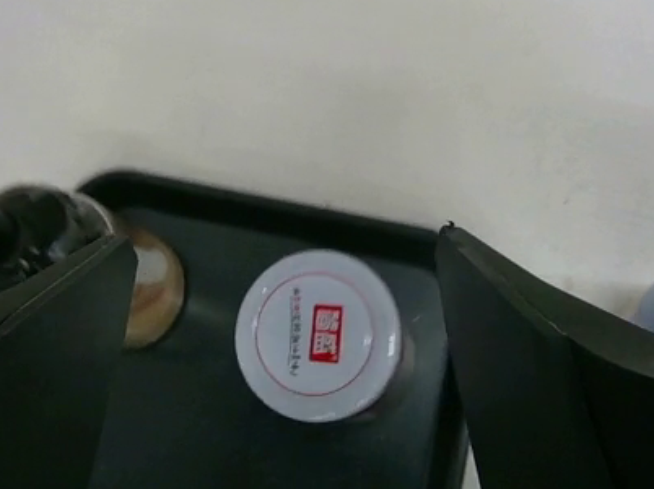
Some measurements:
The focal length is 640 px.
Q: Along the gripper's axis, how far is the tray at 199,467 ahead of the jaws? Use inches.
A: 0.3 inches
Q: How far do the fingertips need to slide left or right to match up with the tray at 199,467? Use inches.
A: left: 1.9 inches
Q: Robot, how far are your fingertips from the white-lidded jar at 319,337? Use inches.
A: 3.7 inches
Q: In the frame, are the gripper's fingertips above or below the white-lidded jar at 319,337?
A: above
